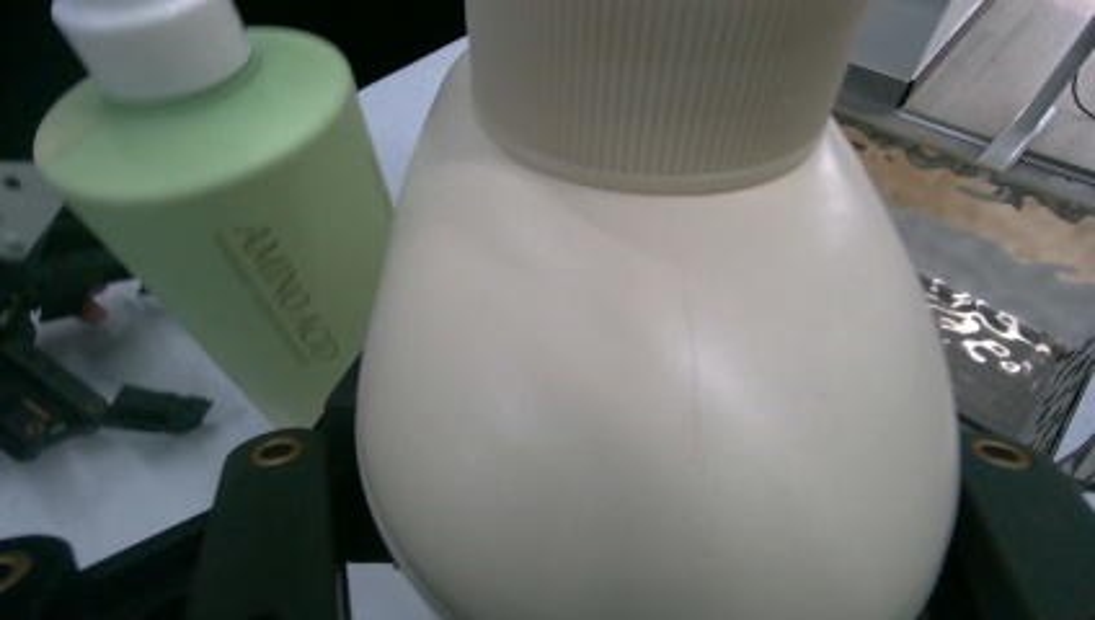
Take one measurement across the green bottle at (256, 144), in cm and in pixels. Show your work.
Real size ≈ 7.7 cm
Edge pixels: (128, 265), (345, 62)
Size in the image = √((345 − 128)² + (265 − 62)²) = 297 px
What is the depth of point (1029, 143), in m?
1.37
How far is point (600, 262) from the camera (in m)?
0.07
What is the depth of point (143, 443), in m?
0.29
